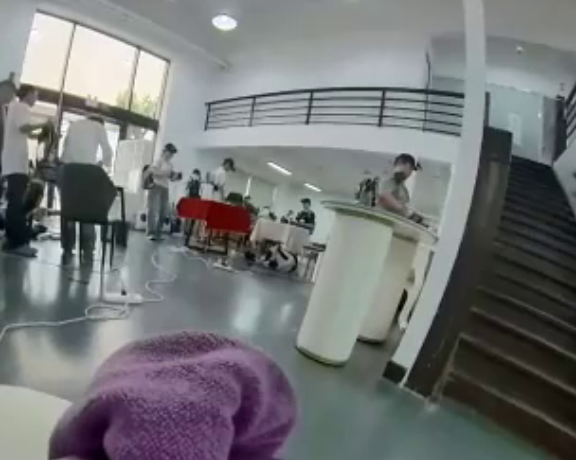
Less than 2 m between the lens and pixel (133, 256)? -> No
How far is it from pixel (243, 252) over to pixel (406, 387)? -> The actual distance between pixel (243, 252) and pixel (406, 387) is close to 3.83 m.
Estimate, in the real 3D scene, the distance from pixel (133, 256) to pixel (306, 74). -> The Euclidean distance from pixel (133, 256) to pixel (306, 74) measures 5.67 m.
